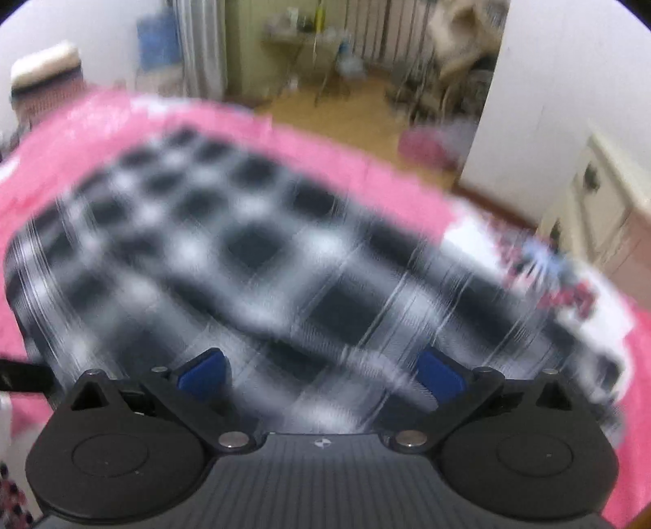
The picture puts the surface at [117, 321] at a depth of 5.5 in.
The range from the camera to the surface at [104, 389] is 2.5 in.
Of the surface at [159, 46] and the surface at [153, 337], the more distant from the viewpoint is the surface at [159, 46].
